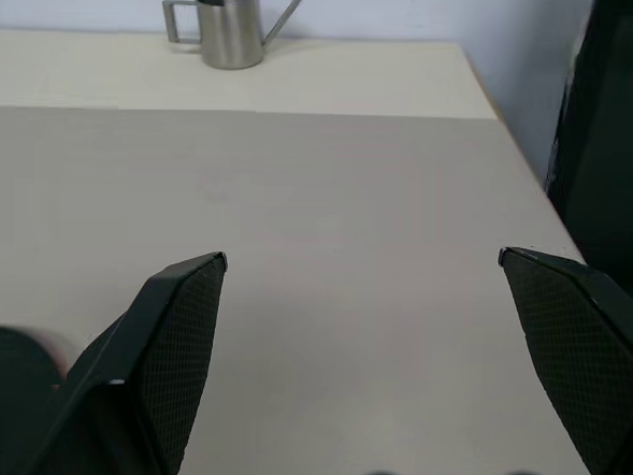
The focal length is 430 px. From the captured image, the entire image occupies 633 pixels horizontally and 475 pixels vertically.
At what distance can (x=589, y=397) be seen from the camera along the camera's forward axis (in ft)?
0.234

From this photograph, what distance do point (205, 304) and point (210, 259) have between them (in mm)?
11

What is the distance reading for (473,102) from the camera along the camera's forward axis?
0.507 metres

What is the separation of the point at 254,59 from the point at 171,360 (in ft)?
1.849

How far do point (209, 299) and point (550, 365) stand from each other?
0.235ft

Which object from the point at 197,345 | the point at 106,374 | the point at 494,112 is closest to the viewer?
the point at 106,374

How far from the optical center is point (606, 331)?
67 millimetres

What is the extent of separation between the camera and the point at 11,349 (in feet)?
0.782

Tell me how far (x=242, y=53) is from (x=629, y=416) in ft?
1.890

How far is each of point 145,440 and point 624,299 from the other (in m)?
0.081

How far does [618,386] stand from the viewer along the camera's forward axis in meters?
0.064

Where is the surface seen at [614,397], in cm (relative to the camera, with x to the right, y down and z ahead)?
(4.6, 2.5, 6.5)

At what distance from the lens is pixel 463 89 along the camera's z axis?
0.532 metres

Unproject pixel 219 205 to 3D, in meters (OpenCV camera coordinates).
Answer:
(-0.078, -0.026, 0.343)

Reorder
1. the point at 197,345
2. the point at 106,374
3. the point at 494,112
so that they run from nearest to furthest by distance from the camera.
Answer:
the point at 106,374
the point at 197,345
the point at 494,112

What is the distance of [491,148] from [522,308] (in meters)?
0.363

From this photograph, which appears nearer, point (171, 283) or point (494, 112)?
point (171, 283)

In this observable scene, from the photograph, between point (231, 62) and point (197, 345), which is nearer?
point (197, 345)

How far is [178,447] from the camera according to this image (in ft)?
0.240

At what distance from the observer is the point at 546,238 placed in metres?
0.320

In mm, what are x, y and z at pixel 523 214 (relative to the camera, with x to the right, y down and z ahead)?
(169, -19, 343)

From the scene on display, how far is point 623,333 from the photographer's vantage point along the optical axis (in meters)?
0.064
